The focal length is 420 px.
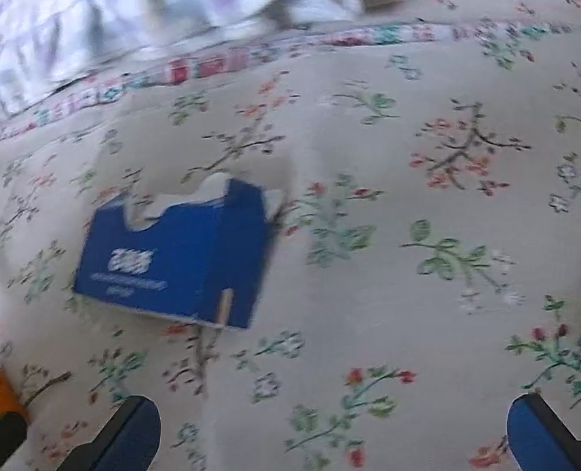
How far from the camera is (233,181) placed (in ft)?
0.61

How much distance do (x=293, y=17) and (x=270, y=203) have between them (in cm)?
13.1

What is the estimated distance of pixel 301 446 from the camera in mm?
140

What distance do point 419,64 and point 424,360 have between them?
0.16 m

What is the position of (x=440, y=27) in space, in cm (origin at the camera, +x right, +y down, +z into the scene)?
(8.8, -13.2, 22.5)

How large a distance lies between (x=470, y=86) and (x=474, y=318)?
125 mm

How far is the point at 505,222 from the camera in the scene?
15.5 cm

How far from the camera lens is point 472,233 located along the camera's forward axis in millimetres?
158

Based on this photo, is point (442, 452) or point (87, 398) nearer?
point (442, 452)

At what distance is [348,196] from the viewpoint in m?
0.18

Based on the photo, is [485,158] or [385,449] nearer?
[385,449]

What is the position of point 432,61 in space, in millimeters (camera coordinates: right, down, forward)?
(76, -100, 211)

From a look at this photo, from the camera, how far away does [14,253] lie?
0.26 metres

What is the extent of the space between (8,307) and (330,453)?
23.8cm

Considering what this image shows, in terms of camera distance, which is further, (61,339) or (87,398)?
(61,339)

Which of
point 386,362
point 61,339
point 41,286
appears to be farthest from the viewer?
point 41,286

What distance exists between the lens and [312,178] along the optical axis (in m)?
0.19

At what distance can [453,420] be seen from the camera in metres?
0.13

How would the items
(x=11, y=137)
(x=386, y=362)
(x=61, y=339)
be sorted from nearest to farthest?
(x=386, y=362) < (x=61, y=339) < (x=11, y=137)

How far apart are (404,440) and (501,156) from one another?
0.423ft

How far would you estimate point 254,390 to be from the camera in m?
0.15

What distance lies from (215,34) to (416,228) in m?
0.18

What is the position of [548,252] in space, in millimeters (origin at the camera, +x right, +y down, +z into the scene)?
(101, 5, 142)
